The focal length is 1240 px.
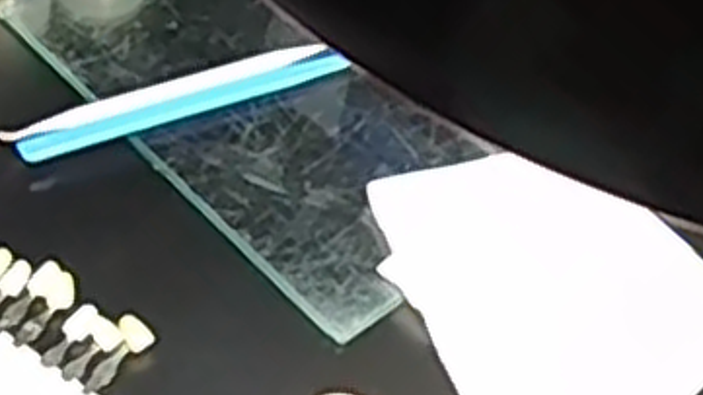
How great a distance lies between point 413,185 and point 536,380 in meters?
0.078

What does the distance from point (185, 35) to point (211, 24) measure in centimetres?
1.1

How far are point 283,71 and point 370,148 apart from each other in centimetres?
4.7

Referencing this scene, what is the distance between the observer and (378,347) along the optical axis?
404 millimetres

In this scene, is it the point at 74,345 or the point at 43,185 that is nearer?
the point at 74,345

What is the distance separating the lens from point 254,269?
0.413m

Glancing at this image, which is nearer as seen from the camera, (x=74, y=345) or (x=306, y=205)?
(x=74, y=345)

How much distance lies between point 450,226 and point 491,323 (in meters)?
0.037

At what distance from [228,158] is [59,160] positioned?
0.060 meters

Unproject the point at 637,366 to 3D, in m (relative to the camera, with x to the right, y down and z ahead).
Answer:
(0.090, 0.053, 0.410)

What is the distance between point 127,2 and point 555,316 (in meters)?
0.245

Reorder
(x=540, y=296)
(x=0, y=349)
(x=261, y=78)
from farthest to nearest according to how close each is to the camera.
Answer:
(x=261, y=78), (x=540, y=296), (x=0, y=349)

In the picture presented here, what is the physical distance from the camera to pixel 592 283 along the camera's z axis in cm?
42.6

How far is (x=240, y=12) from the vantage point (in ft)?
1.600

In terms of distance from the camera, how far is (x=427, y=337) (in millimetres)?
410

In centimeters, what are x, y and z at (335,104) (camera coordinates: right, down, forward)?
(-0.6, -3.5, 46.7)

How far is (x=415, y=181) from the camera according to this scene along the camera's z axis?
437mm

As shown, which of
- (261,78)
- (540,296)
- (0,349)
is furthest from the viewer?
(261,78)

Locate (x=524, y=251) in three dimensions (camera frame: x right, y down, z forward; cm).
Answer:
(5.8, 1.8, 42.9)

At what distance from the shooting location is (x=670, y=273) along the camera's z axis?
0.428 metres

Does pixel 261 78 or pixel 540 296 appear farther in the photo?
pixel 261 78

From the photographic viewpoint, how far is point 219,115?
0.456 metres

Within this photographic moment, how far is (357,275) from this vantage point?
1.367 feet
